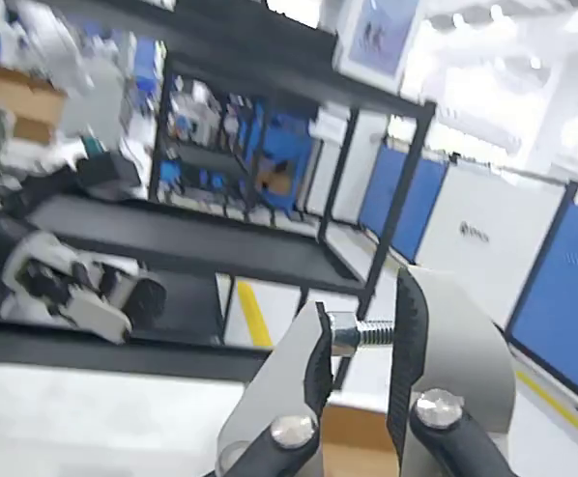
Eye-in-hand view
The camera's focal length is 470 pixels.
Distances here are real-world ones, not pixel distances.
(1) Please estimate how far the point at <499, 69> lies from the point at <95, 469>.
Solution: Approximately 5.820 m
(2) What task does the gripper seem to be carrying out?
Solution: Picking up or moving a bolt
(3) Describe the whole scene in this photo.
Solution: A two-fingered gripper holds a shiny metal bolt in a bright indoor workspace. Behind it are a black metal shelving rack, some robotic equipment on the left, and blue and white partition panels on the right. Yellow lines mark the pale floor.
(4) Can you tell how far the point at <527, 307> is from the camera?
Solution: Approximately 2.845 m
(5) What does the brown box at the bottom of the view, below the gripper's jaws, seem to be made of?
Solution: It seems to be made of cardboard.
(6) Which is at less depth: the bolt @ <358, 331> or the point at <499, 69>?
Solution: The bolt @ <358, 331>
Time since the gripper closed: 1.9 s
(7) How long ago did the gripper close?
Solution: 1.9 s ago
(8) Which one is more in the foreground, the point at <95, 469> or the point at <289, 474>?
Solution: The point at <289, 474>
